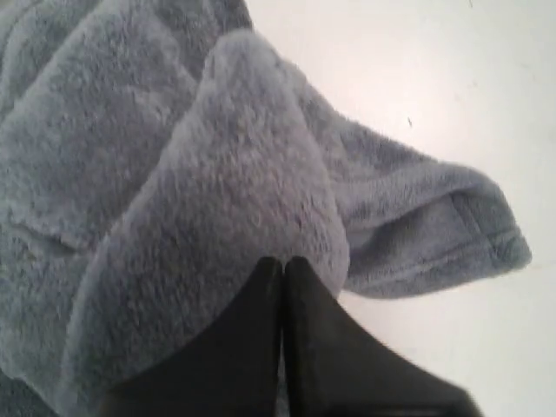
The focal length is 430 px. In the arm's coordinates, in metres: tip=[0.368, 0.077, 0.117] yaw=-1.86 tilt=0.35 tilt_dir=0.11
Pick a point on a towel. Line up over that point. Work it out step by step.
Towel: at (174, 156)
Spot straight below the gripper: (306, 242)
Offset right in the picture ≈ -0.038 m
Offset up in the picture ≈ 0.044 m
Picture right, in the arm's axes = (cos(yaw), sin(yaw)) = (cos(-1.86), sin(-1.86)) = (-0.285, -0.958)
Picture up, in the arm's axes = (-sin(yaw), cos(yaw)) = (0.958, -0.285)
Move = offset right · picture right + offset up · picture up = -0.038 · (-0.285, -0.958) + 0.044 · (0.958, -0.285) = (0.053, 0.024) m
Goal = tip + move = (0.368, 0.077) + (0.053, 0.024) = (0.421, 0.101) m
Distance to move = √(0.053² + 0.024²) = 0.058 m
Lined up before the move (within 0.02 m)? 0.058 ≥ 0.02, so no
